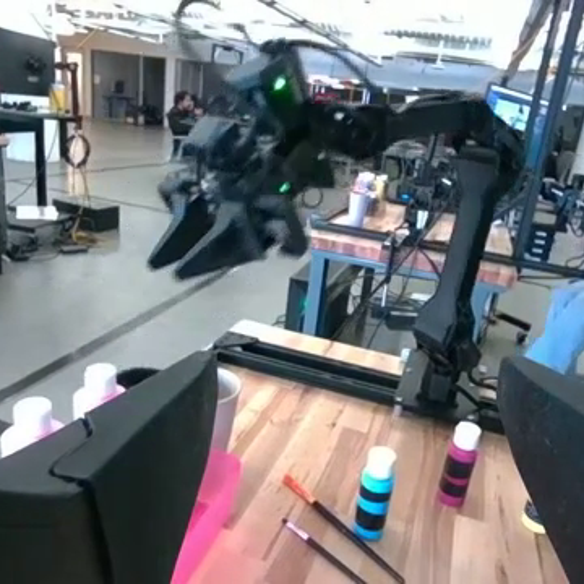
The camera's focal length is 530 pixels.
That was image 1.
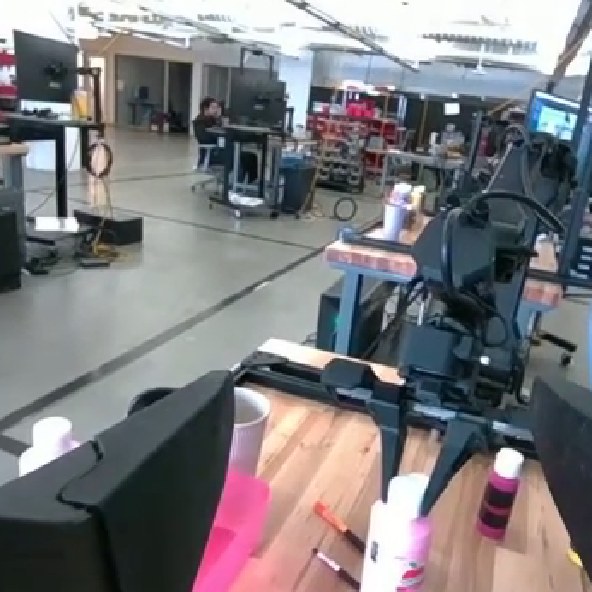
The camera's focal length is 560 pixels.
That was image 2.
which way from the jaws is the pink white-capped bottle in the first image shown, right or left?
Left.
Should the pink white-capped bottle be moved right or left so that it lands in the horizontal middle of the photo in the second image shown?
Right.
